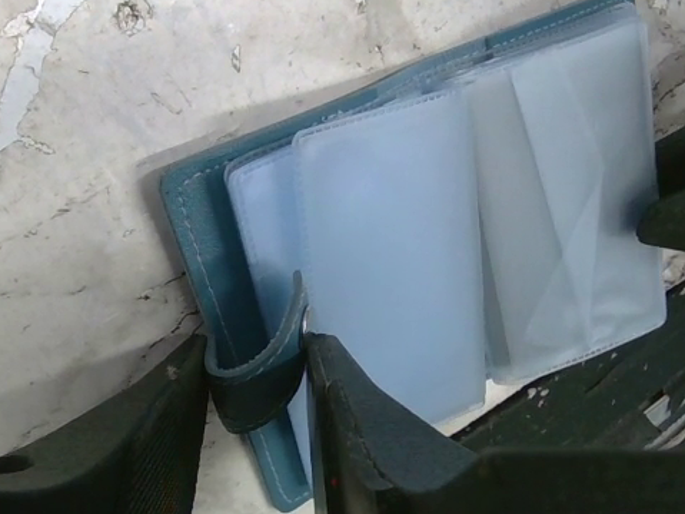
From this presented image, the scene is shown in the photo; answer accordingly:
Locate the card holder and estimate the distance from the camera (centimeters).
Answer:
(419, 241), 16.2 centimeters

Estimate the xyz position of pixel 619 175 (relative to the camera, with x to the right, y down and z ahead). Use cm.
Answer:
(7.5, -2.2, 17.6)

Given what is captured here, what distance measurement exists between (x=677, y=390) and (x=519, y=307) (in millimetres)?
144

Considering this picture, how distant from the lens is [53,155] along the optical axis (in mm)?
121

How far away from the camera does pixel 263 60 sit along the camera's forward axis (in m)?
0.143

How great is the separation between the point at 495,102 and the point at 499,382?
88 millimetres

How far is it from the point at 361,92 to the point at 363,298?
0.169 ft

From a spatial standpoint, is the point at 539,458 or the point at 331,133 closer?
the point at 539,458

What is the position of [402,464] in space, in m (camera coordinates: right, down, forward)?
(0.007, 0.024, 0.073)

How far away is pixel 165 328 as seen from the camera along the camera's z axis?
14.3 cm

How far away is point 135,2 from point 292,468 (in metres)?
0.122

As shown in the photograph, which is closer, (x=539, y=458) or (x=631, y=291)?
(x=539, y=458)

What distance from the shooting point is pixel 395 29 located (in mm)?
161

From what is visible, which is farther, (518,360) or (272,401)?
(518,360)

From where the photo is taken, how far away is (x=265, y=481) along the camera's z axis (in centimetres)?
16.7

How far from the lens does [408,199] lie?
157 millimetres

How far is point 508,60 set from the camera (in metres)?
0.161

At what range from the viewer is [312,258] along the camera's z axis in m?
0.146

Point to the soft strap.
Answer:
(259, 388)
